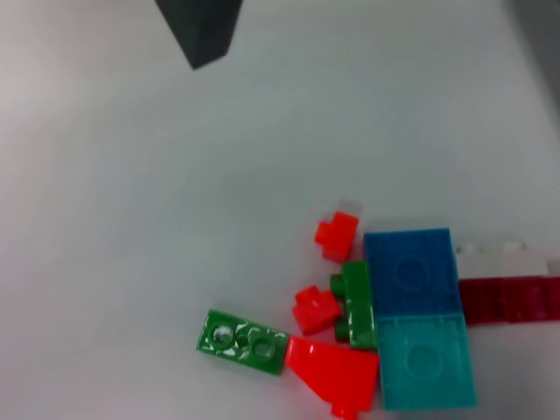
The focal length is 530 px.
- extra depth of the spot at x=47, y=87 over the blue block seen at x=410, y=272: 4 centimetres.
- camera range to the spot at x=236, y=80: 23 centimetres.
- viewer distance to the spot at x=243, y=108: 23 centimetres.
